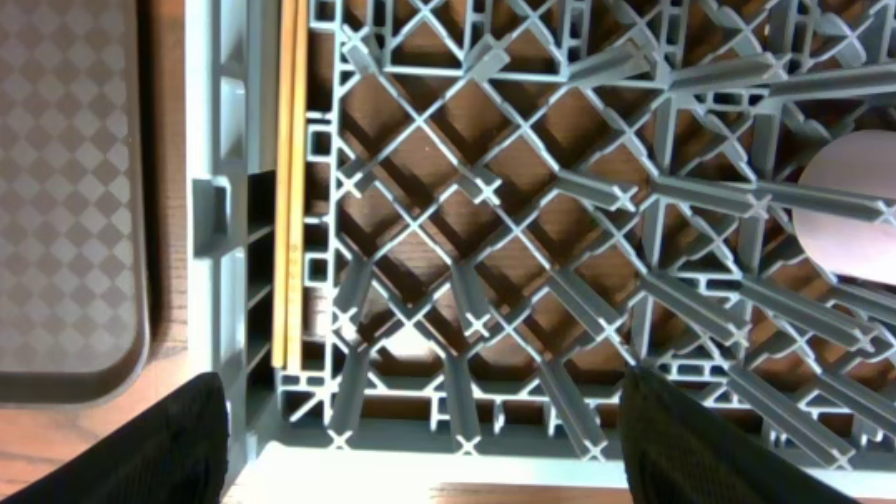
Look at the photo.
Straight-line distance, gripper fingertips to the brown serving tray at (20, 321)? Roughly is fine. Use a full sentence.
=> From the end effector fingertips to the brown serving tray at (20, 321) it is 31 centimeters.
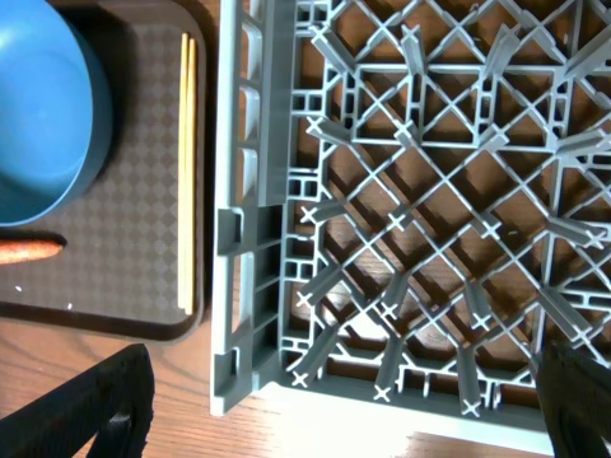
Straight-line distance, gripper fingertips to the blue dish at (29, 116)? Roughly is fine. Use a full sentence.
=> From the end effector fingertips to the blue dish at (29, 116) it is 45 centimeters.
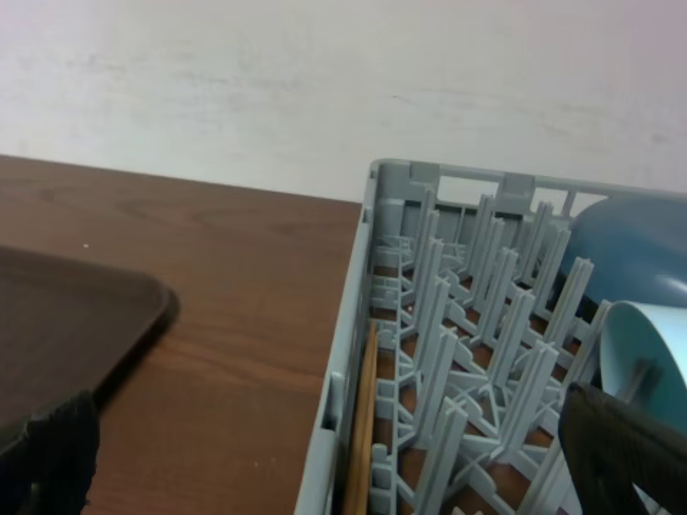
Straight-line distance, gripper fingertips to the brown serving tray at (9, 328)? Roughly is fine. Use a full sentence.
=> From the end effector fingertips to the brown serving tray at (9, 328) it is 36 centimeters.
